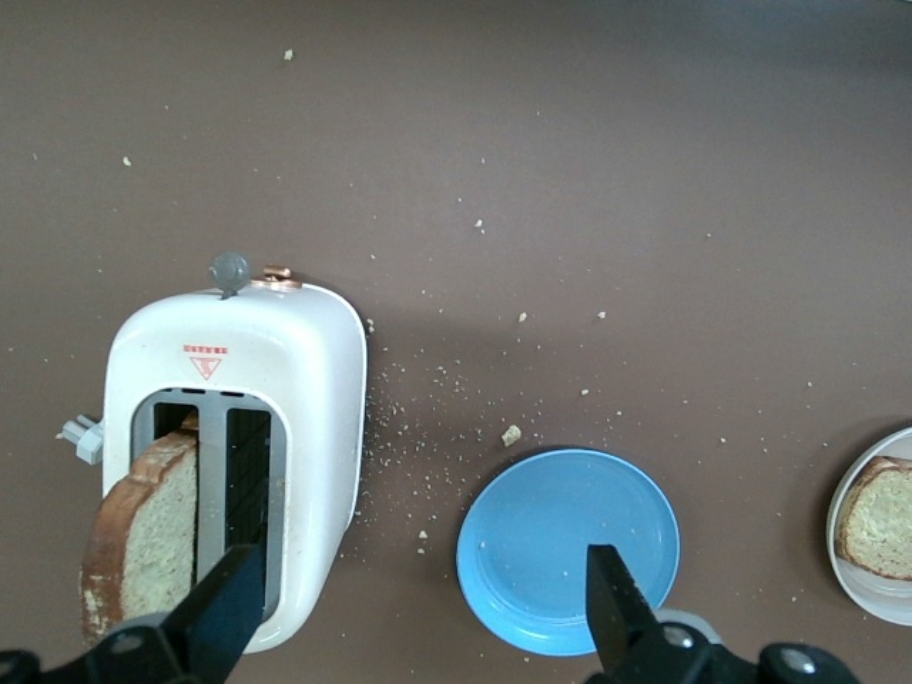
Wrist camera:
Q: To place a caption next to the toaster inside the gap between the toaster and the gripper, should it sit to the right or left of the toaster?
A: right
Q: If the gripper needs to reach the toaster, does it go right or left from the camera's viewpoint?
A: left
